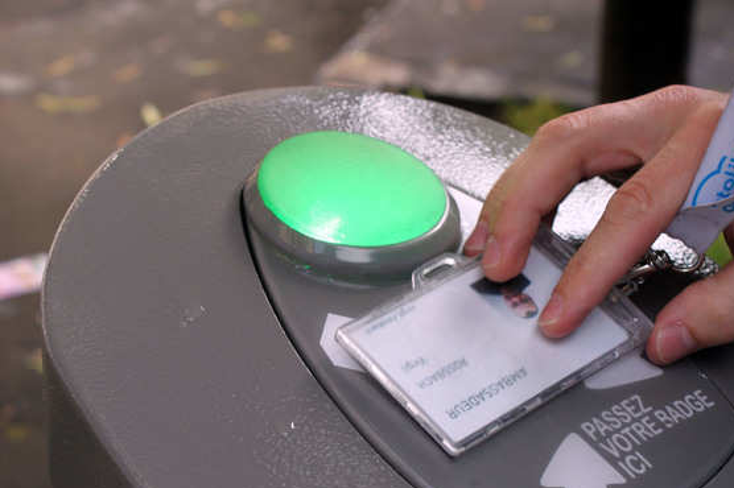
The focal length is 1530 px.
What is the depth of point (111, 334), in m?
0.533
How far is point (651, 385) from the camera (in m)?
0.555
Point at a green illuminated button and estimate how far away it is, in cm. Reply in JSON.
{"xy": [350, 206], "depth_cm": 57.5}
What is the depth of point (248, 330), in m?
0.543
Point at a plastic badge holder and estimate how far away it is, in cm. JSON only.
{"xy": [485, 346], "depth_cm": 55.0}
